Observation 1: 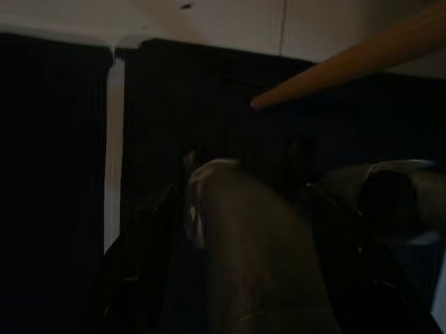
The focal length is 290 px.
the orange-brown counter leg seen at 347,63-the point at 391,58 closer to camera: point at 391,58
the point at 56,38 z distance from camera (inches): 21.5
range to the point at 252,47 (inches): 24.1
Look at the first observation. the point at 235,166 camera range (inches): 11.3
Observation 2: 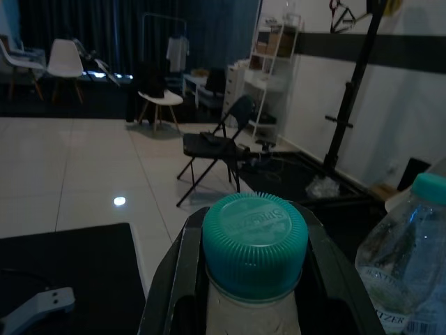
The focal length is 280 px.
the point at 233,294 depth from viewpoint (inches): 2.7
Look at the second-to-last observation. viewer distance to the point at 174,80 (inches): 23.5
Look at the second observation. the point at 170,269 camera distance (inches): 2.7
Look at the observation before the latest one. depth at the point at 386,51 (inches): 9.2
